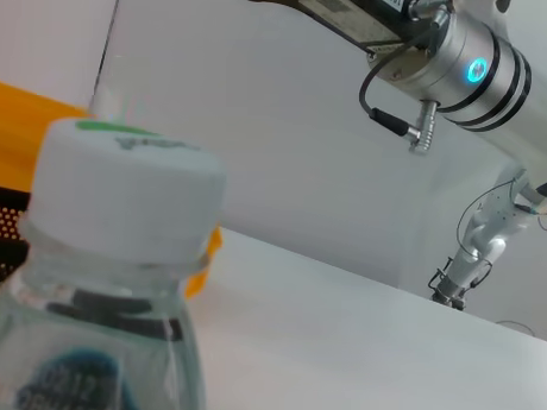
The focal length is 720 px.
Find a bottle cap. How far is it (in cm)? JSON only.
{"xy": [126, 181], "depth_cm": 11.3}
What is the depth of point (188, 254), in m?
0.12
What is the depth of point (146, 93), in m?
0.84
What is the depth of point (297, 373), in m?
0.48
